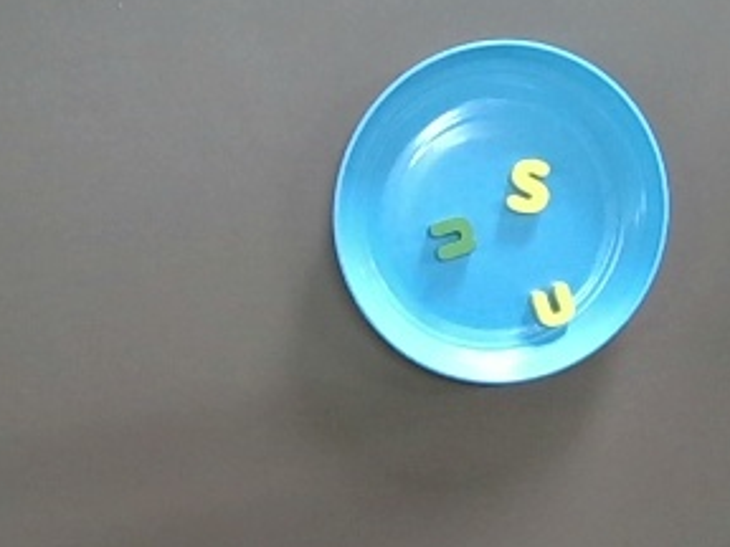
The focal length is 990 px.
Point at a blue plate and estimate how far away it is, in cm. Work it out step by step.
Position in the image: (432, 170)
Endpoints: (501, 41), (501, 381)
Apparent size = 381 - 41 = 340 px
True size ≈ 19.6 cm
Distance = focal length * true size / apparent size = 990 * 19.6 / 340 = 57.1 cm
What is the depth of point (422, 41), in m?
0.573
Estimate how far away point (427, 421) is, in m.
0.606
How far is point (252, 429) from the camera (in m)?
0.599
